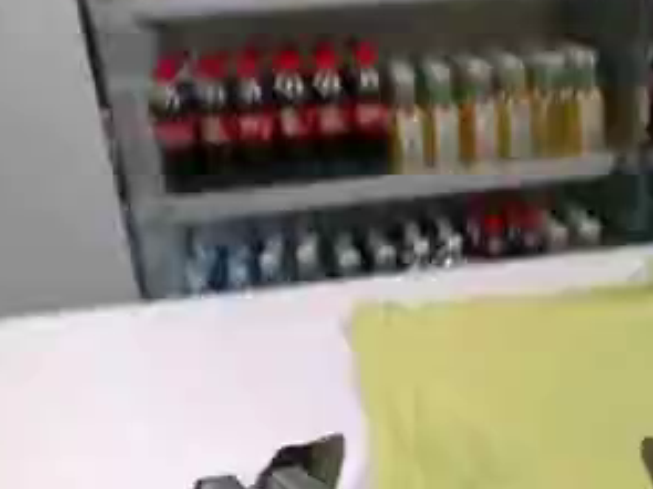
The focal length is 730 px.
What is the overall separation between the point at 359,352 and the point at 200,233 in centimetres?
113.9

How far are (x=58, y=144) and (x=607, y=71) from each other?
1.360m

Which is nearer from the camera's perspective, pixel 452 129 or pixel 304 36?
pixel 452 129

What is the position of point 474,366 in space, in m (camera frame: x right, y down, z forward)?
(0.107, 0.087, 0.513)

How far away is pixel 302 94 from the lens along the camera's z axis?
1391 millimetres

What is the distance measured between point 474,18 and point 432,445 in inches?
55.20

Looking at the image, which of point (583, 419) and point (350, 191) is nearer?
point (583, 419)

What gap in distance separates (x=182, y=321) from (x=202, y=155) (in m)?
0.804

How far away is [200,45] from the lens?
1637mm

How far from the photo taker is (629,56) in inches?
50.64

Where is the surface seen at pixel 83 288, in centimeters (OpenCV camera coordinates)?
(-64.0, 12.2, 209.6)

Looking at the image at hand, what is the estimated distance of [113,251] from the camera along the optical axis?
206.2 cm

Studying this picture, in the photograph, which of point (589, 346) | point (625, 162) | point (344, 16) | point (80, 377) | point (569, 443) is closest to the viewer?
point (569, 443)

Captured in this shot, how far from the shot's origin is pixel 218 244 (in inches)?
64.32

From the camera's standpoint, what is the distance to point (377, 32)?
1643mm

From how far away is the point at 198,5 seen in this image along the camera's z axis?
1.351 meters

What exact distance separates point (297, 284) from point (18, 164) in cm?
95.1

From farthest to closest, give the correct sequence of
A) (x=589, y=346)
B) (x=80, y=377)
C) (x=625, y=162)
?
(x=625, y=162) > (x=80, y=377) > (x=589, y=346)

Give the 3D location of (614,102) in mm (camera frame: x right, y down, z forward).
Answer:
(566, -281, 1378)

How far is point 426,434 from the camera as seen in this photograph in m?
0.439

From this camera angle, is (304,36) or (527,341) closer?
(527,341)

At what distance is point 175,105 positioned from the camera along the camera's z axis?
139.7cm

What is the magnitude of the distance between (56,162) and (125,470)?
1.670 m
